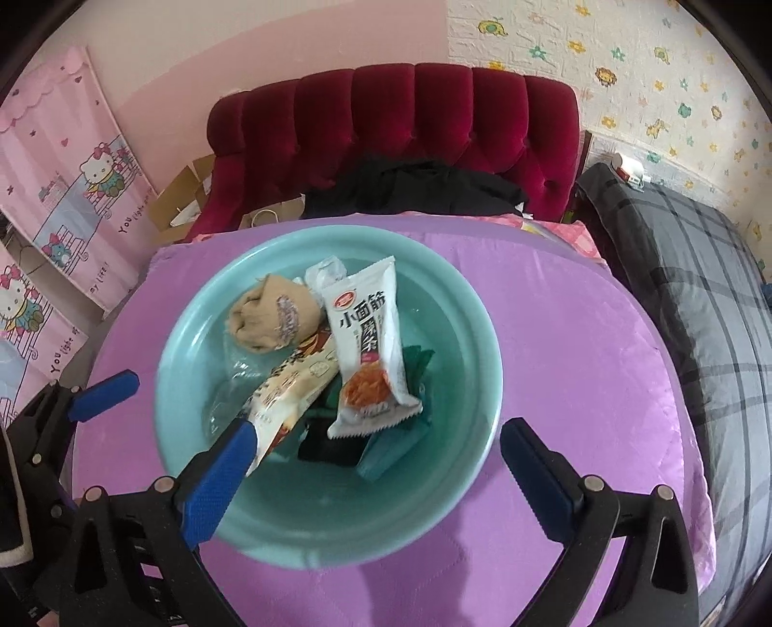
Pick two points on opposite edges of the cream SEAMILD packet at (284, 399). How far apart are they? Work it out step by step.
Actual span ≈ 4.0 cm
Endpoints: (263, 381), (303, 415)
Span in pixels = √((303 − 263)² + (415 − 381)²) = 52 px
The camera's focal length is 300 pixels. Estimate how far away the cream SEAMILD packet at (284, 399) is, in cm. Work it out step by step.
Distance from the camera = focal length × actual span / span in pixels = 300 × 4.0 / 52 = 23.1 cm
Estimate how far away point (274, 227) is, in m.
0.402
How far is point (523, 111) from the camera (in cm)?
61.3
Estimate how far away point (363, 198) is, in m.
0.663
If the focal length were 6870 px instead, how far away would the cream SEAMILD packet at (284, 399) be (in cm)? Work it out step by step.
Distance from the camera = focal length × actual span / span in pixels = 6870 × 4.0 / 52 = 528.5 cm
